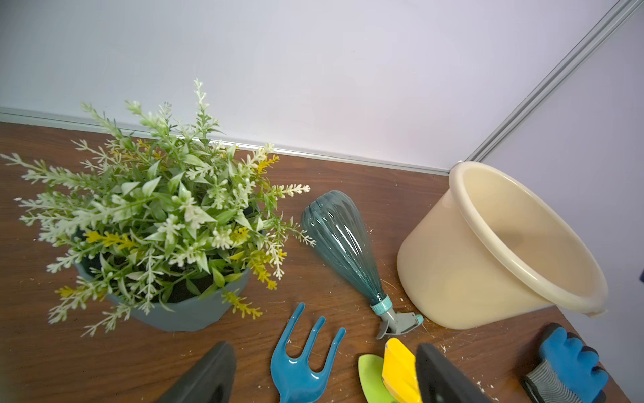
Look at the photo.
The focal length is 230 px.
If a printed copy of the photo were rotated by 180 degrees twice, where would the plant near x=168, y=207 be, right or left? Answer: left
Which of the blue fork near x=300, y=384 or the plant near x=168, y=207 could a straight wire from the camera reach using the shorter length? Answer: the plant
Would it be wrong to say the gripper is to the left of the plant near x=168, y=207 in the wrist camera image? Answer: yes
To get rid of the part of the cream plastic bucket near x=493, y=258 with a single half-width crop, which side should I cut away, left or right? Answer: right
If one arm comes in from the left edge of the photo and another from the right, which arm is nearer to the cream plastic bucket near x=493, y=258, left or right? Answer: right
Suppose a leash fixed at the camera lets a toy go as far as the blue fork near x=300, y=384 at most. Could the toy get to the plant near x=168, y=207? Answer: yes
